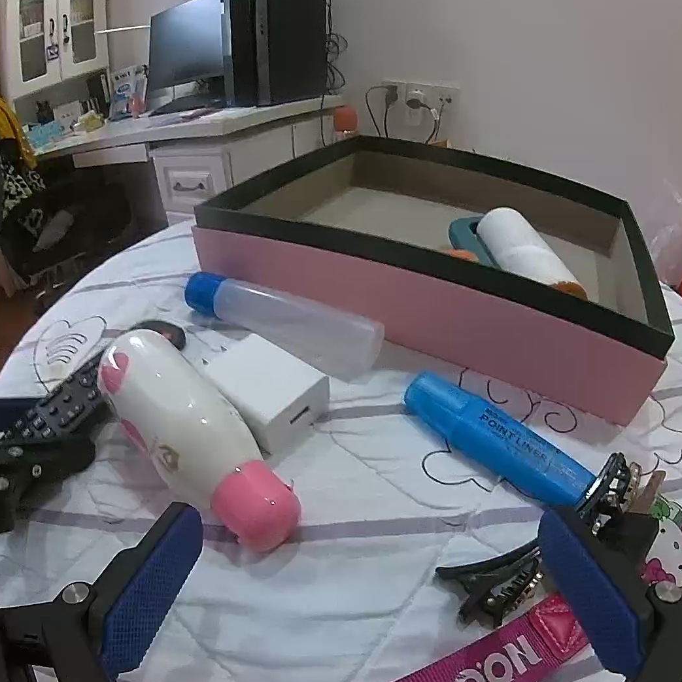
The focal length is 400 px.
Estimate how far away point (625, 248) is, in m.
0.26
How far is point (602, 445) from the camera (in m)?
0.17
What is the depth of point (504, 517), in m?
0.15
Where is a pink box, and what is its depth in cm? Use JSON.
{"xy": [587, 354], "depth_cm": 16.9}
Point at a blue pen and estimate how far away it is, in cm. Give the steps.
Location: (474, 425)
Endpoints: (481, 464), (510, 416)
Size in the image = sqrt((510 - 481)^2 + (464 - 416)^2) = 56 px
True size: about 2.4 cm
Depth = focal length * true size / size in the image = 400 * 2.4 / 56 = 17.1 cm
